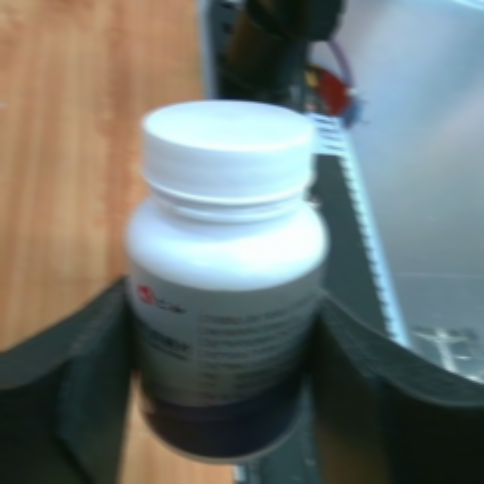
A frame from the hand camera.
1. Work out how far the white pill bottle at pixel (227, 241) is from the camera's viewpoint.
About 9.5 centimetres.
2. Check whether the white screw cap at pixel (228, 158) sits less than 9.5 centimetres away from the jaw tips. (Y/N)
Y.
